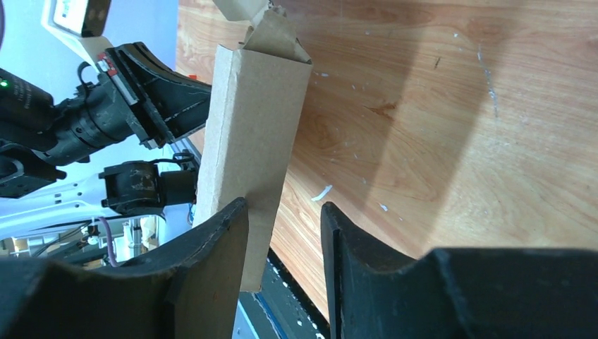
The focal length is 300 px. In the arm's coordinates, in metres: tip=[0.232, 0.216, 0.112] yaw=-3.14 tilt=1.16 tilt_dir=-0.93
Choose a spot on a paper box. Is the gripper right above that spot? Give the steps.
Paper box: pixel (262, 72)
Where the gripper would land: (405, 188)
Gap right in the picture ≈ 0.002 m
Gap up in the picture ≈ 0.061 m
Picture right, in the arm's axes = (cos(yaw), sin(yaw)) = (cos(-3.14), sin(-3.14)) = (-1.000, -0.002)
Picture up, in the arm's axes = (-sin(yaw), cos(yaw)) = (0.002, -1.000)
Move = gap right * picture right + gap up * picture up = 0.002 * (-1.000, -0.002) + 0.061 * (0.002, -1.000) = (-0.002, -0.061) m
Goal = tip + move = (0.232, 0.216) + (-0.002, -0.061) = (0.230, 0.155) m
Length of the move = sqrt((-0.002)^2 + (-0.061)^2) = 0.061 m
Lined up (within 0.02 m)? 0.061 >= 0.02, so no
